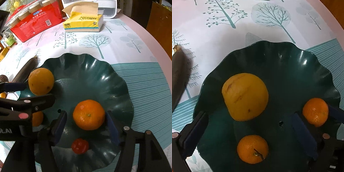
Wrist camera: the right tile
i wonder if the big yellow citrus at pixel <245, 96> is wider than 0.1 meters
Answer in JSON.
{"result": false}
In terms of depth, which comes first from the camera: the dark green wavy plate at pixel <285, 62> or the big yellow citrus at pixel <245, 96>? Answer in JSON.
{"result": "big yellow citrus"}
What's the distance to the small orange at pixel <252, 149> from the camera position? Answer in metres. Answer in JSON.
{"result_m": 0.106}
